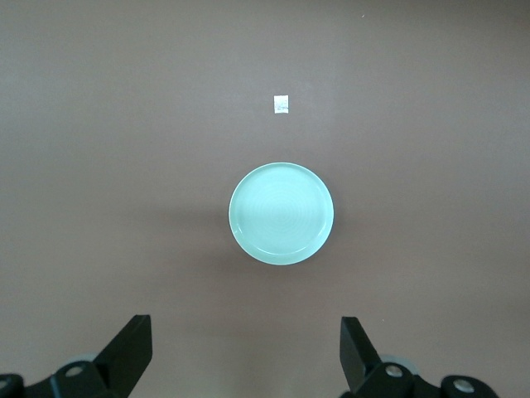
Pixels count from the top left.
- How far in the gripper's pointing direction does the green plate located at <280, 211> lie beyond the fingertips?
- 41.9 cm along the approach axis.
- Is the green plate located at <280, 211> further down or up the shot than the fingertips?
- In the shot, the green plate located at <280, 211> appears further up.
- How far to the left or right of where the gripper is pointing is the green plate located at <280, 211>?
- About 3.3 cm right, I think.
